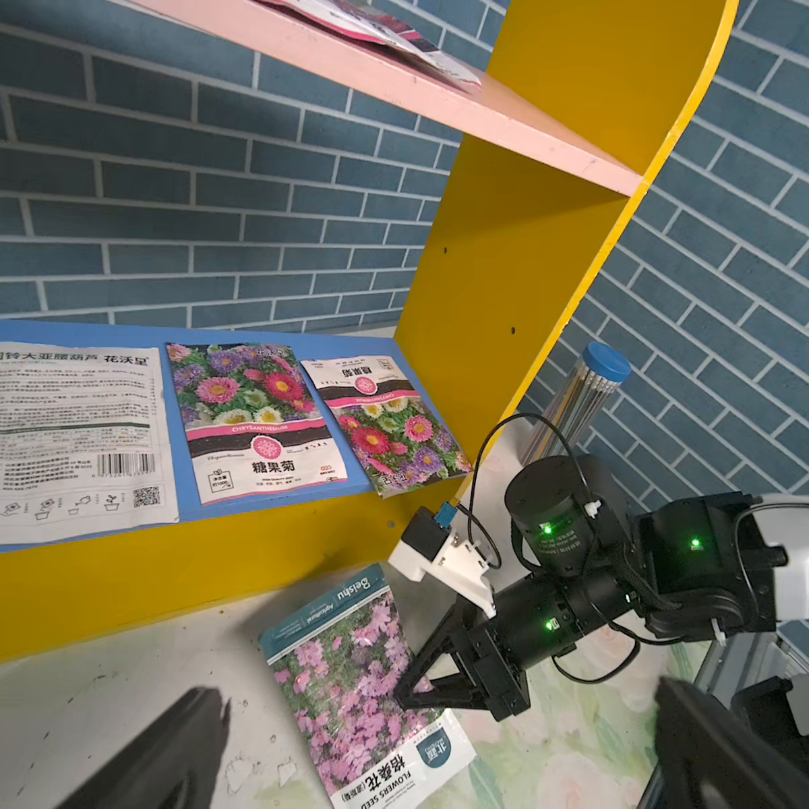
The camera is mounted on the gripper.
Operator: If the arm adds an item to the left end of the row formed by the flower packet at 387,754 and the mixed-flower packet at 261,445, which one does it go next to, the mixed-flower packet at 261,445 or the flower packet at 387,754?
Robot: the mixed-flower packet
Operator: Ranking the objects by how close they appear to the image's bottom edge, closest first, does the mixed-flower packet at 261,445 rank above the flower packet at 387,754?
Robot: no
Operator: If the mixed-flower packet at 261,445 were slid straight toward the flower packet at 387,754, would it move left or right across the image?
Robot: right
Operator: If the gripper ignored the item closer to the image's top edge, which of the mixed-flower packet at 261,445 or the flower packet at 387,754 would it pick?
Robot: the flower packet
